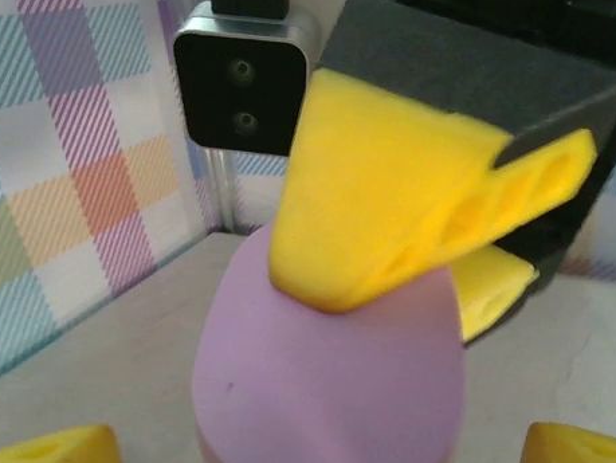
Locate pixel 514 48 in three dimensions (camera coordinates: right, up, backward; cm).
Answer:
(3.7, 3.3, -9.5)

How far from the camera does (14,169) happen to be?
1.911ft

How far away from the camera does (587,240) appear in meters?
0.661

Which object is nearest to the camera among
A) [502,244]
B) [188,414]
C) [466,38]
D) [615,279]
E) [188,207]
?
[466,38]

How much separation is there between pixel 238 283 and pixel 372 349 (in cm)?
2.5

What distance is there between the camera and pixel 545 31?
11.3cm

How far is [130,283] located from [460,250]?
0.711 metres

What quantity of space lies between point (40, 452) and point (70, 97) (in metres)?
0.642

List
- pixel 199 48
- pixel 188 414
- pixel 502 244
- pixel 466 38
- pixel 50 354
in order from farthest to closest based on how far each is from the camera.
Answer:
pixel 50 354 > pixel 188 414 > pixel 199 48 > pixel 502 244 > pixel 466 38

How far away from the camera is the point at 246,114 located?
17.0 centimetres

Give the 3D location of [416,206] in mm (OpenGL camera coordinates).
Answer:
(16, 4, -78)

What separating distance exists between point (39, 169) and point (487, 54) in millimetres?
618

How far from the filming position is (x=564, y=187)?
0.099 metres

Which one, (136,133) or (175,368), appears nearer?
(175,368)

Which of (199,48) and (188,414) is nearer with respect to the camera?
(199,48)

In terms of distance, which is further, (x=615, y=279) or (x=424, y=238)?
(x=615, y=279)

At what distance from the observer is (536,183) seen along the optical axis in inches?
3.59

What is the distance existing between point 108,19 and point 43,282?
1.112 ft

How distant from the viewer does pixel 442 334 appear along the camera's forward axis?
0.269 ft

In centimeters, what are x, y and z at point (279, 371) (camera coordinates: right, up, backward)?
(-0.4, -2.1, -7.9)

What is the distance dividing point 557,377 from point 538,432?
0.413 m

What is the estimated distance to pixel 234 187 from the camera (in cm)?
88.4

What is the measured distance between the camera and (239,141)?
0.178 m
